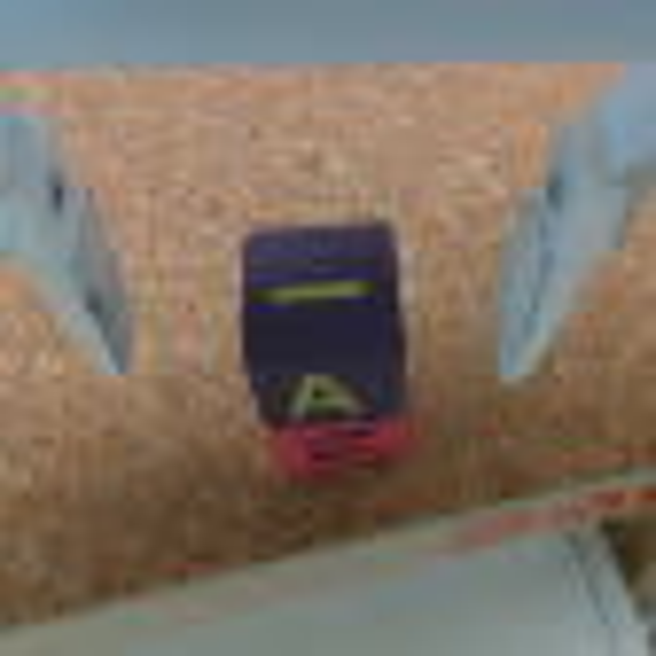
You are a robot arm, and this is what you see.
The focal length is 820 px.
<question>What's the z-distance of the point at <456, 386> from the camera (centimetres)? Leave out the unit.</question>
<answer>23.8</answer>
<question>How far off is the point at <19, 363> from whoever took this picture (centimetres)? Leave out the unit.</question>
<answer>25.3</answer>
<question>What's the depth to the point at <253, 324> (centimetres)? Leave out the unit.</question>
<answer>17.2</answer>
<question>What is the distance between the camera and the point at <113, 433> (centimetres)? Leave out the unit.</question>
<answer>23.8</answer>
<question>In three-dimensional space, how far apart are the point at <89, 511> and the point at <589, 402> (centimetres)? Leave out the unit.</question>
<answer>14.2</answer>
